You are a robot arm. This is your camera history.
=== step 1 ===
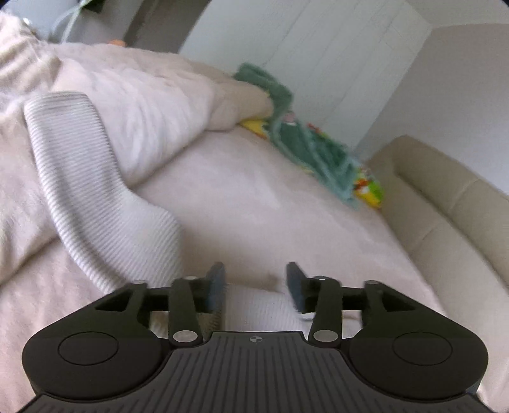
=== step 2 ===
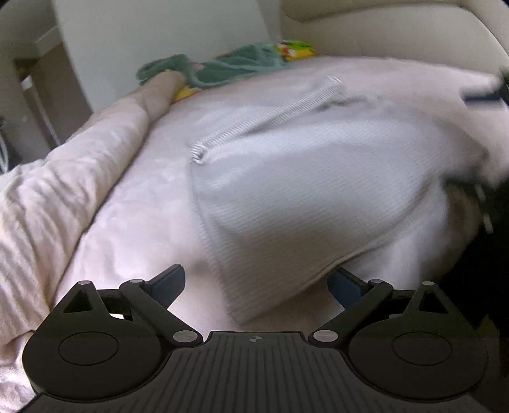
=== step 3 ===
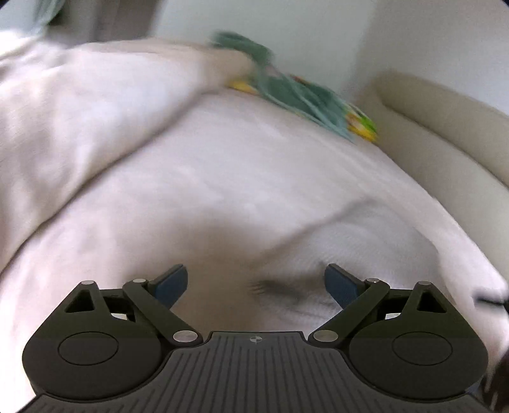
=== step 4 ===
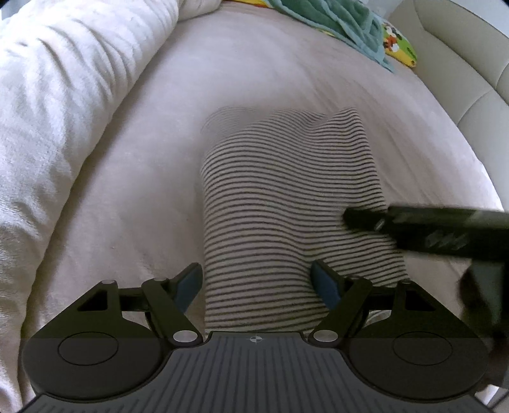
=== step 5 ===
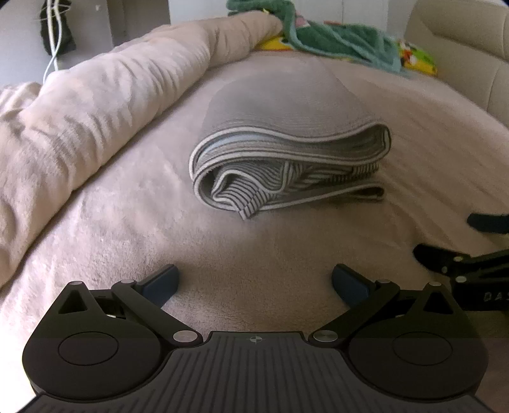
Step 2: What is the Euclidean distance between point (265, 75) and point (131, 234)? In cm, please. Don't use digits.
one hundred centimetres

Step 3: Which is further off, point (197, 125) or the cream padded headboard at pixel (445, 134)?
the cream padded headboard at pixel (445, 134)

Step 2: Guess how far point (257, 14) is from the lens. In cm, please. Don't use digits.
one hundred ninety-one centimetres

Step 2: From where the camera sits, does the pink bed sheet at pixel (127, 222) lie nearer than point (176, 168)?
yes

